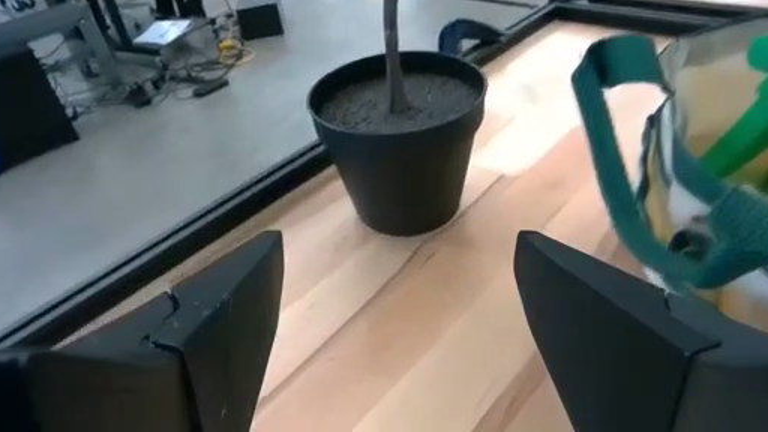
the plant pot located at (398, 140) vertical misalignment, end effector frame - down 27mm
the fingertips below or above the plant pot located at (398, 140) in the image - below
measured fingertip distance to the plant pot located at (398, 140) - 177mm
